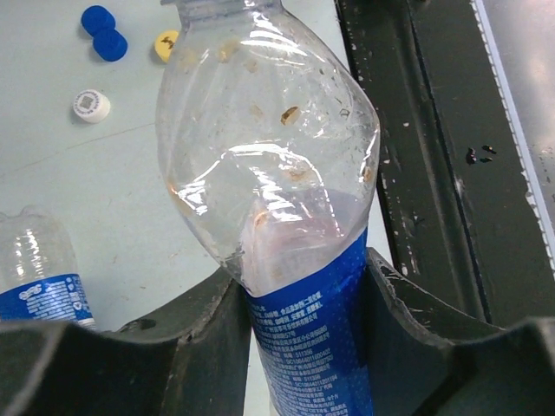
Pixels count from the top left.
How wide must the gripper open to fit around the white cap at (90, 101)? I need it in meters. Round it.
0.03 m
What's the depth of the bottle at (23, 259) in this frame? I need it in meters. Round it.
0.29 m
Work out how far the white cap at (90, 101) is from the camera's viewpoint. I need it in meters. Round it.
0.35 m
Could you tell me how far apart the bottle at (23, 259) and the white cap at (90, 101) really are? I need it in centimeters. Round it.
15 cm
